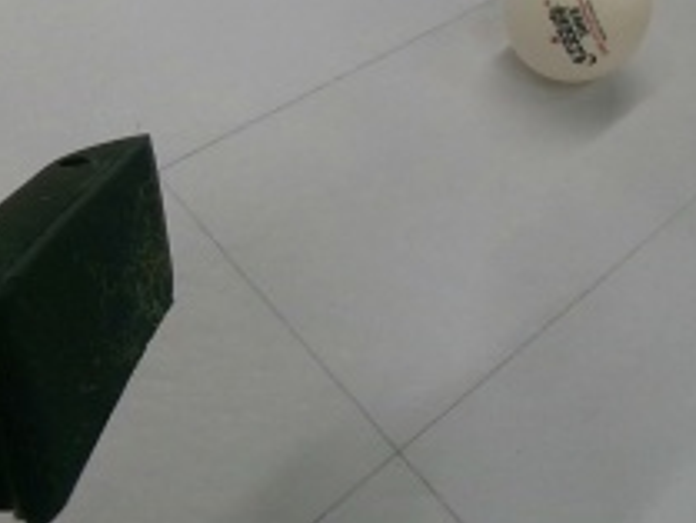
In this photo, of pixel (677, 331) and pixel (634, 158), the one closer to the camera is pixel (677, 331).
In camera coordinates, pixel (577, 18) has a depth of 17.4 cm.
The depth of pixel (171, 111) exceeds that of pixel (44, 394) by 12.2 cm.
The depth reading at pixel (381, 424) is 14.4 cm.
